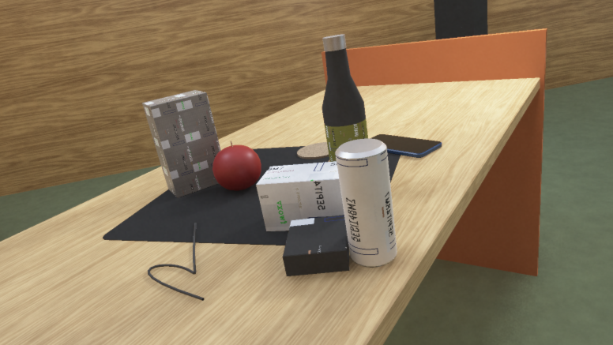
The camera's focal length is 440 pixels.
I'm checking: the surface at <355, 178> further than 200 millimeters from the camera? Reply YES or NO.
YES
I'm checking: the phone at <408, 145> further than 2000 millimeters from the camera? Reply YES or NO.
NO
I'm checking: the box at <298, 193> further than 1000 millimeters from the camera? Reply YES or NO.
NO
